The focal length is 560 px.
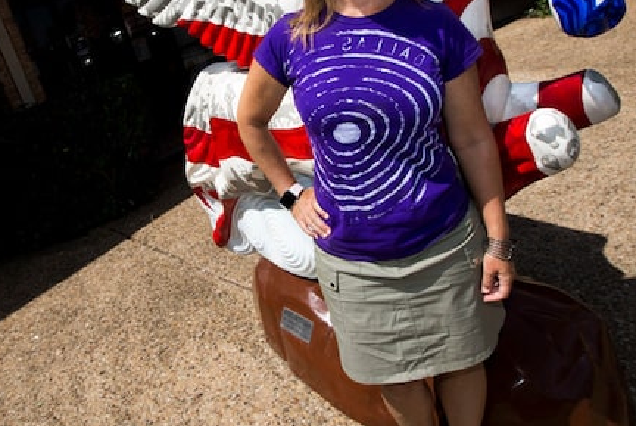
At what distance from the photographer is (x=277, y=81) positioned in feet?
4.82

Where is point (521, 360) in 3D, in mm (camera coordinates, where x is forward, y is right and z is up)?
(1940, 619, -445)

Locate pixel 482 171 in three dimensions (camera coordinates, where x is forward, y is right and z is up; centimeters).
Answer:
(151, 41, 11)

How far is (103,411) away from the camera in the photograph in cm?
277

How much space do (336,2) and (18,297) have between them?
375 cm

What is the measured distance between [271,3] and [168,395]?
6.32 feet

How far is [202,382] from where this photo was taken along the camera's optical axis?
2.80 meters

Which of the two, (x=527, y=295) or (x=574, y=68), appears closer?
(x=527, y=295)

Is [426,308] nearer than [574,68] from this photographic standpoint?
Yes

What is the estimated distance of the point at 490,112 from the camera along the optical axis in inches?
67.1

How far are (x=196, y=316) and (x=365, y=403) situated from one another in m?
1.39

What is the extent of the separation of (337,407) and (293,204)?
1.11 metres

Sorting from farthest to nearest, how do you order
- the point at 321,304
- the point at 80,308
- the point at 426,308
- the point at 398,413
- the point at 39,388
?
the point at 80,308 → the point at 39,388 → the point at 321,304 → the point at 398,413 → the point at 426,308

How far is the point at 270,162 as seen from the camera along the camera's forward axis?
166 cm

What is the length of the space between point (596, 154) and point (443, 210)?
2933mm

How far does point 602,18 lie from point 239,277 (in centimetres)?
268

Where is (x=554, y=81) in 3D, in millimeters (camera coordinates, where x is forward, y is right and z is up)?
(1674, 662, 383)

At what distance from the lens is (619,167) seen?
3766mm

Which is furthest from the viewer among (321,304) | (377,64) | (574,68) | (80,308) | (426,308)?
(574,68)

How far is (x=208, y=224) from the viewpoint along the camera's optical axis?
4433mm

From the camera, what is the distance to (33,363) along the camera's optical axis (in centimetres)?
327

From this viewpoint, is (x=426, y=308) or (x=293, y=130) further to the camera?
(x=293, y=130)

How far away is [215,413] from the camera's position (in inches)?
102
